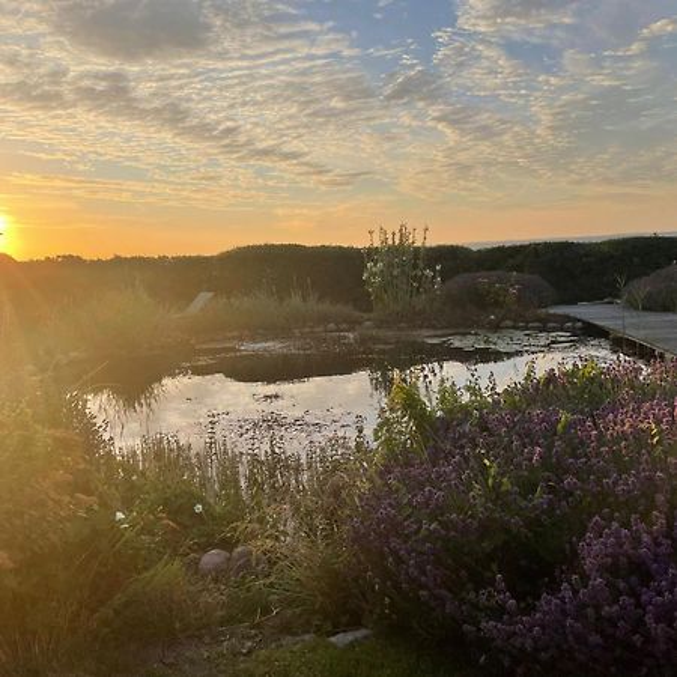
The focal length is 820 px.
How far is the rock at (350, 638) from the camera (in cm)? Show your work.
Opposite edges: (329, 641), (371, 631)
Physical size ~ 17.3 cm
Apparent size = sqrt((371 - 329)**2 + (641 - 631)**2) = 43 px
Distance = focal length * physical size / apparent size = 820 * 17.3 / 43 = 329.9 cm
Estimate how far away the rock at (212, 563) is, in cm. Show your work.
Opposite edges: (198, 562), (229, 562)
Physical size ~ 17.0 cm
Apparent size = 229 - 198 = 31 px
Distance = focal length * physical size / apparent size = 820 * 17.0 / 31 = 449.7 cm
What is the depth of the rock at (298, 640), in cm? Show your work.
Opposite edges: (279, 641), (316, 637)
Physical size ~ 15.4 cm
Apparent size = sqrt((316 - 279)**2 + (641 - 637)**2) = 37 px
Distance = focal length * physical size / apparent size = 820 * 15.4 / 37 = 341.3 cm
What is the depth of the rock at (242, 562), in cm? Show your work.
Opposite edges: (239, 546), (239, 575)
Physical size ~ 15.6 cm
Apparent size = 575 - 546 = 29 px
Distance = focal length * physical size / apparent size = 820 * 15.6 / 29 = 441.1 cm
